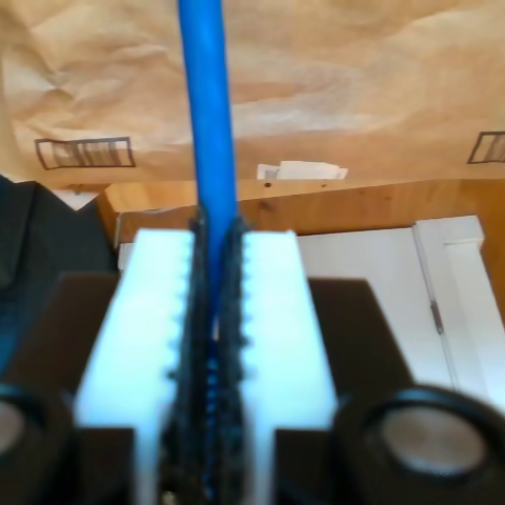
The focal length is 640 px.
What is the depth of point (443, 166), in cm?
57.0
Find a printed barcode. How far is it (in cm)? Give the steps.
Position in the image: (89, 153)
Endpoints: (37, 154), (132, 152)
Apparent span = sqrt((132 - 37)^2 + (154 - 152)^2) = 95 px
Real span: about 7.5 cm
Depth = focal length * real span / apparent span = 640 * 7.5 / 95 = 50.5 cm
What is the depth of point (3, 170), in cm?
54.0
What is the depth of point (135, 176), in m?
0.547
